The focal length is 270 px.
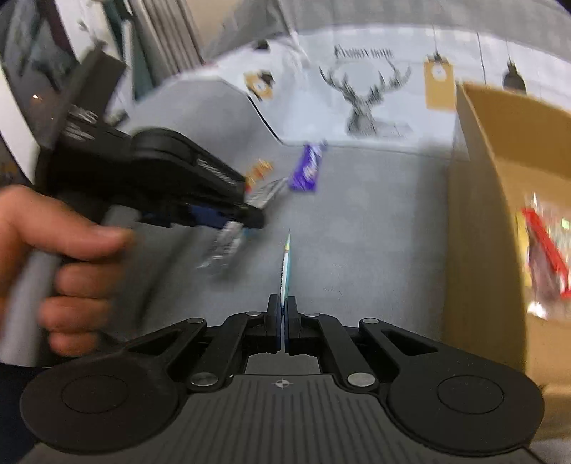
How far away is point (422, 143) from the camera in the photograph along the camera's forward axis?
380mm

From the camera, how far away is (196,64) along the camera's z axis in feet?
2.622

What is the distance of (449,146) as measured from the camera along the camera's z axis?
361mm

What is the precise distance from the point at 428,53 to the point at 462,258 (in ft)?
1.472

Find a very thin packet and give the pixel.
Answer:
[286,266]

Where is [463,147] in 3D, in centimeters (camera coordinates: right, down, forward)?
(18.7, -9.6, 21.9)

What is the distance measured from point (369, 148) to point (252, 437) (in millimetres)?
435

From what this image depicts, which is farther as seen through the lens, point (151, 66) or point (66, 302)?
point (151, 66)

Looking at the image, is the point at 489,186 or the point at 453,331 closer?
the point at 489,186

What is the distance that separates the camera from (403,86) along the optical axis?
1.372 feet

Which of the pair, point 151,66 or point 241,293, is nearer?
point 241,293

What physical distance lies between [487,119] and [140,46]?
2.899 ft

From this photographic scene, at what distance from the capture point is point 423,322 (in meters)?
0.211

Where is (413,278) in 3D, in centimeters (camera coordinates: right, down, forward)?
(13.0, 3.9, 24.2)

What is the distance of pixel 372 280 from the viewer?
25.3 cm

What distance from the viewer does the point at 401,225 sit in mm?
288

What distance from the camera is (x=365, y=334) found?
0.278 feet

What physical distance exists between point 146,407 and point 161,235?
0.931 feet
